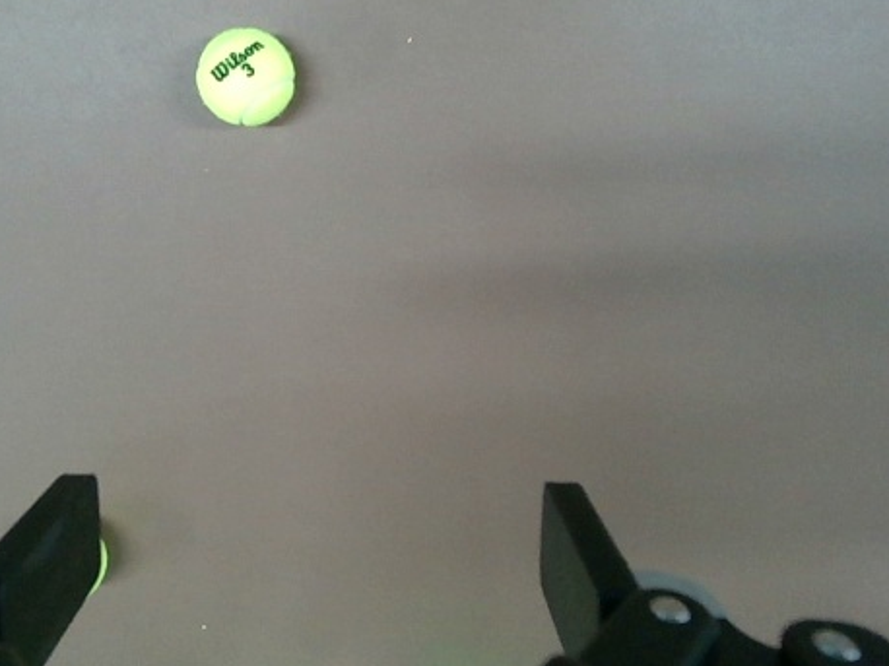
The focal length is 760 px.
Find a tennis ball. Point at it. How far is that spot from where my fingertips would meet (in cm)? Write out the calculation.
Where the fingertips would meet: pixel (321, 524), depth: about 16.4 cm
Tennis ball: pixel (243, 76), depth: about 50.7 cm
Forward = object depth - fingertip depth = 50.7 - 16.4 = 34.3 cm
Right of the fingertips: about -7.4 cm
Down from the fingertips: about -17.2 cm
Total distance = sqrt(forward^2 + right^2 + down^2) = sqrt(34.3^2 + (-7.4)^2 + (-17.2)^2) = 39.1 cm
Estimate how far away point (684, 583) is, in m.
0.660
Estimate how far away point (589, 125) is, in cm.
58.1
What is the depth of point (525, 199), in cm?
59.2
